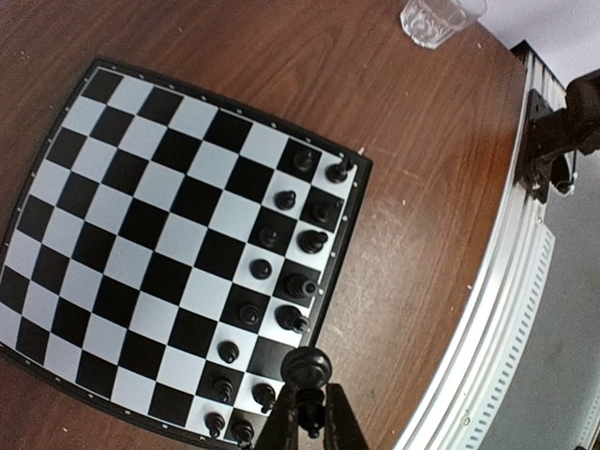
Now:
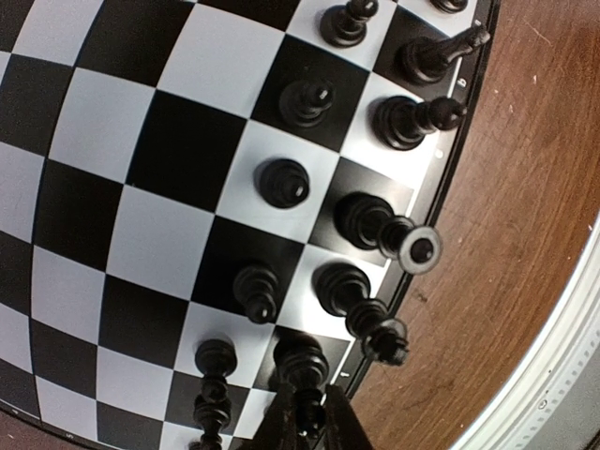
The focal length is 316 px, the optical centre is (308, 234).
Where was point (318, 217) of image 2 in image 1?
[275, 286]
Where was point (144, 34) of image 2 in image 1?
[200, 202]
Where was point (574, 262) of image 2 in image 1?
[459, 309]
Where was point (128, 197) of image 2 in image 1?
[193, 274]
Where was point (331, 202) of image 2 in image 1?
[281, 279]
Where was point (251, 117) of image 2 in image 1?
[246, 243]
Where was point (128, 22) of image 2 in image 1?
[192, 195]
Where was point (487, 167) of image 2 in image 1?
[370, 259]
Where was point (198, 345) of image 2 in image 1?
[219, 346]
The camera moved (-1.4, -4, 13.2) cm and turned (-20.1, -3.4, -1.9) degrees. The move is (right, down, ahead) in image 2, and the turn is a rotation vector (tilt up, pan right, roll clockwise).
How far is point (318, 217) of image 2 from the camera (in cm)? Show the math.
Match in image 1: (275, 286)
Lens distortion: small
With the camera's turn undone = (275, 286) rotated by (20.1, 3.4, 1.9) degrees = (294, 173)
Disparity in y = 173 - 217 = -44 px
Pixels from centre = 173 - 234 = -61 px
Depth = (focal length · move down - pixels from centre · move ahead) / disparity = (316 · (-4) - (-61) · 13.2) / (-44) = (-1264 - (-805.2)) / (-44) = -458.8 / (-44) = 10.4 cm
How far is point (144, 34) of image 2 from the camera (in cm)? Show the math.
Match in image 1: (200, 202)
Lens distortion: too large to triangulate
Estimated depth ≈ 7.8 cm
